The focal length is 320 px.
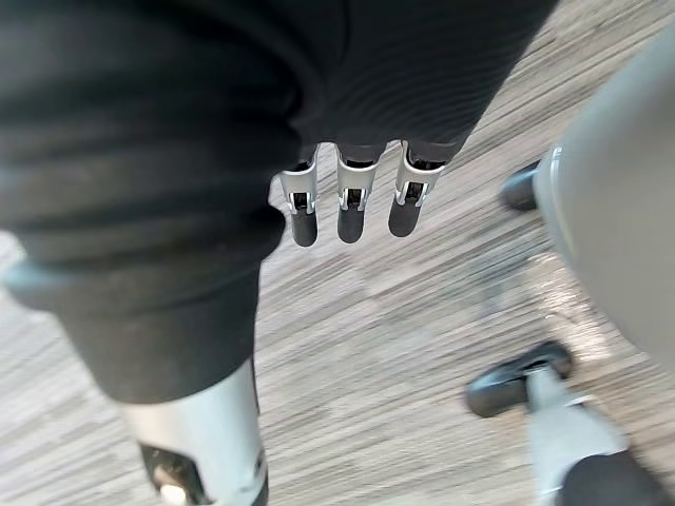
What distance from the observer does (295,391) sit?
0.661 metres

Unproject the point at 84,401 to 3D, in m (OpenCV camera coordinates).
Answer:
(-0.627, 0.342, 0.830)

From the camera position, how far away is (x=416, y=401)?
0.595 metres

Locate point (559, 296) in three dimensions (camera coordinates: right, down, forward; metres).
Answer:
(0.374, 0.046, 0.522)

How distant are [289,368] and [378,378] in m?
0.181

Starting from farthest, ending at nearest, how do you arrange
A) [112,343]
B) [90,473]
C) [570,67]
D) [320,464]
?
[90,473]
[320,464]
[570,67]
[112,343]

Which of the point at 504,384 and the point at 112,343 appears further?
the point at 504,384

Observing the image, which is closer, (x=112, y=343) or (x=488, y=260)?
(x=112, y=343)

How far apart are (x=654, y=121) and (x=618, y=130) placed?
0.011 meters

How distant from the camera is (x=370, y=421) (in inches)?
24.47

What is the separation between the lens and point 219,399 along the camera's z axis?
6.2 centimetres

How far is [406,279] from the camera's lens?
1.924ft

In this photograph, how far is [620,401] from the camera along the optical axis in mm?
505

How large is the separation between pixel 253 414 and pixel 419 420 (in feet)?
1.998

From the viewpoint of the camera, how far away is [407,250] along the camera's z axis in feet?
1.913

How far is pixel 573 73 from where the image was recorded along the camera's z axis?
50.5cm

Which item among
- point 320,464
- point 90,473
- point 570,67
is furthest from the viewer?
point 90,473

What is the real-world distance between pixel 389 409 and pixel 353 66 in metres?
0.638

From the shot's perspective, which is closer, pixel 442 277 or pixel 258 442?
pixel 258 442

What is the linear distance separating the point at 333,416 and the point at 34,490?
957 mm

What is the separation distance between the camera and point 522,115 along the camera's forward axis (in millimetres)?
524

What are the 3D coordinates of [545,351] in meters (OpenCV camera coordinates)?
(0.348, 0.134, 0.517)

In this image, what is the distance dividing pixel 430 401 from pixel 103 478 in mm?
851
